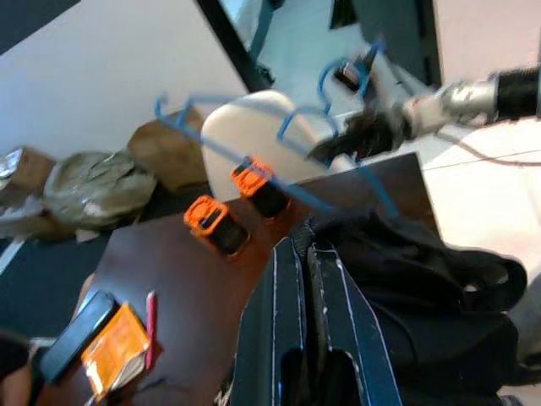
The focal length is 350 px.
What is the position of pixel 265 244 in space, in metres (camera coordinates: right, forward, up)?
(-0.013, 0.623, -0.077)

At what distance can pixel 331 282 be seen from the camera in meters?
0.076

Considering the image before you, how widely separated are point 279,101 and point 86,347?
662 mm

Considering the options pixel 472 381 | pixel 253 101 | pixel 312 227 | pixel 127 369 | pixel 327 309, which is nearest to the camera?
pixel 327 309

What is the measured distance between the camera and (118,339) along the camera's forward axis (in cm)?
63.0

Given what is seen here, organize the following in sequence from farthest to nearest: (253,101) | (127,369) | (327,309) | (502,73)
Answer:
(253,101)
(127,369)
(502,73)
(327,309)

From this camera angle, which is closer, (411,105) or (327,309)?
(327,309)

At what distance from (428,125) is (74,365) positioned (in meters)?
0.738

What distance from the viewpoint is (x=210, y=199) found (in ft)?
2.067

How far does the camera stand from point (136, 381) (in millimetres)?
561

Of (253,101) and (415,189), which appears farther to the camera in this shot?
(253,101)

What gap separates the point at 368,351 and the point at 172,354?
0.575 meters

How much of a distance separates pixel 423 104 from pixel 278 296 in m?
0.441

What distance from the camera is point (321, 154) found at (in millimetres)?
498

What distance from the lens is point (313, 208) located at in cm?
62.5

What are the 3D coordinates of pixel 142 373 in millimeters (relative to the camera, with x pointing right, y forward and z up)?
(-215, 565, -284)

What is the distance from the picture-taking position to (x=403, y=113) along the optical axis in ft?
1.450

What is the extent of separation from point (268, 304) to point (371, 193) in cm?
53.8

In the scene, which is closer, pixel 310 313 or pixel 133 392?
pixel 310 313

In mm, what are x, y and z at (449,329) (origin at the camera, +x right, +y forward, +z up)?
(61, 119, -45)

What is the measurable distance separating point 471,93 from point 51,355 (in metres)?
0.858

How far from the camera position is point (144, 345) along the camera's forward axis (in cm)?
58.9

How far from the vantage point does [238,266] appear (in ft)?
2.027
